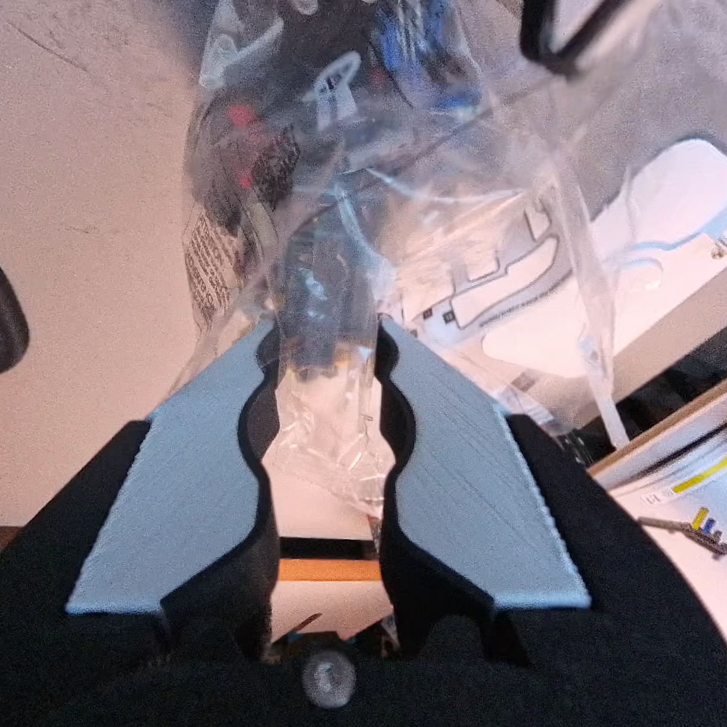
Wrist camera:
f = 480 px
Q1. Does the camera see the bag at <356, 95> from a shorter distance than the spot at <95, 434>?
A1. Yes

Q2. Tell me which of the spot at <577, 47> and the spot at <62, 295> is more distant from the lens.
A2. The spot at <62, 295>

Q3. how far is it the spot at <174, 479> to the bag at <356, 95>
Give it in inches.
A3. 4.3 inches

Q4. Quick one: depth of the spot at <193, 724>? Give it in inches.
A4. 1.8 inches

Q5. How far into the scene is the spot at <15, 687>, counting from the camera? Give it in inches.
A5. 2.0 inches

